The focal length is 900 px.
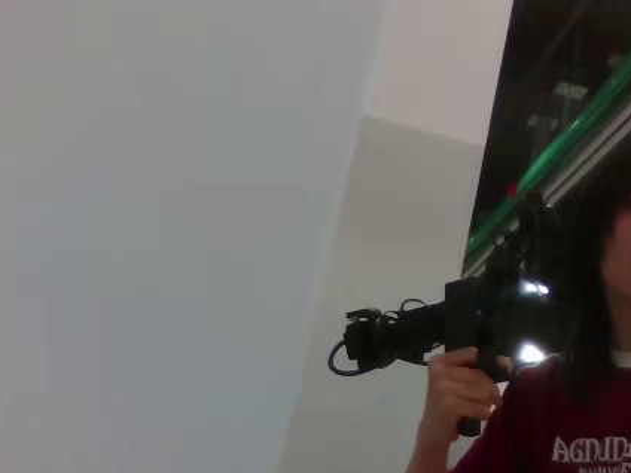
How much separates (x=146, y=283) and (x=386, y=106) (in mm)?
1402

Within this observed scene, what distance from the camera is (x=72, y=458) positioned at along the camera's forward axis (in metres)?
0.770

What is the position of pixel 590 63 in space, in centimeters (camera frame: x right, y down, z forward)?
(147.1, -92.8, 499.1)

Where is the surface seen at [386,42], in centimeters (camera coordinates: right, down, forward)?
(16.9, -46.7, 221.4)

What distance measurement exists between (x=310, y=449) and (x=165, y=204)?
3.747ft

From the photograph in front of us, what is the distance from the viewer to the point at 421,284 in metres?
2.031

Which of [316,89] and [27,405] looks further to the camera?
[316,89]

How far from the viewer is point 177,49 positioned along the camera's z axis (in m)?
0.923

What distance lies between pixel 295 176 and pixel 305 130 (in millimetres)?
53

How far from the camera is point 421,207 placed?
208.8cm

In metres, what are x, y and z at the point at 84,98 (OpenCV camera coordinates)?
(-0.225, -0.134, 0.884)

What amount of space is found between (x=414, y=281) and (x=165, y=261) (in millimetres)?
1241

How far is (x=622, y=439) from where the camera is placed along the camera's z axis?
1031 millimetres

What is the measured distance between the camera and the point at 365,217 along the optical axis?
2054 millimetres

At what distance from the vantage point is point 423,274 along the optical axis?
80.29 inches

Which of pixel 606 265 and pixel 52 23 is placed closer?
pixel 52 23

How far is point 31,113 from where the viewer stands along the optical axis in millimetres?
869

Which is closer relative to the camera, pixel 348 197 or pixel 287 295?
pixel 287 295

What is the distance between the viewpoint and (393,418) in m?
1.951

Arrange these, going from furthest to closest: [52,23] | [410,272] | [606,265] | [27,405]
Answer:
[410,272] → [606,265] → [52,23] → [27,405]

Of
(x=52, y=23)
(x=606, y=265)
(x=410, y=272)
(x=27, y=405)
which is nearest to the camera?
(x=27, y=405)

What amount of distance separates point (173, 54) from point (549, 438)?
24.62 inches

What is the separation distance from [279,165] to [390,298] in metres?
1.140
